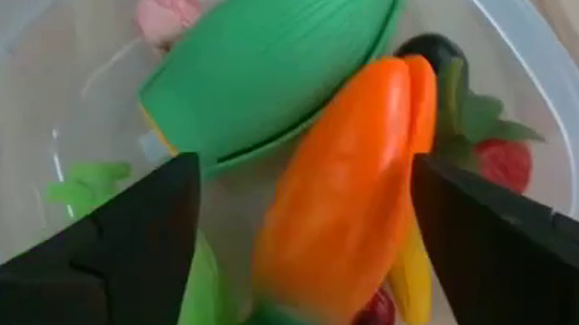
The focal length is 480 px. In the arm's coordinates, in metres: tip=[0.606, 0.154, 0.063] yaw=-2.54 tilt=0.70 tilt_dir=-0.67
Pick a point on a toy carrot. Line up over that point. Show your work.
Toy carrot: at (329, 242)
Spot straight below the gripper: (323, 177)
Offset right in the image ≈ 0.001 m
Offset up in the image ≈ -0.015 m
Image right, in the arm's axes = (cos(yaw), sin(yaw)) = (cos(-2.54), sin(-2.54)) = (-0.824, -0.566)
Image up, in the arm's axes = (-sin(yaw), cos(yaw)) = (0.566, -0.824)
Move = offset right × image right + offset up × image up = 0.001 × (-0.824, -0.566) + (-0.015) × (0.566, -0.824) = (-0.009, 0.012) m
Goal = tip + move = (0.606, 0.154) + (-0.009, 0.012) = (0.597, 0.166) m
Length of the move = √((-0.009)² + 0.012²) = 0.015 m
Already lined up (within 0.02 m)? 0.015 < 0.02, so yes
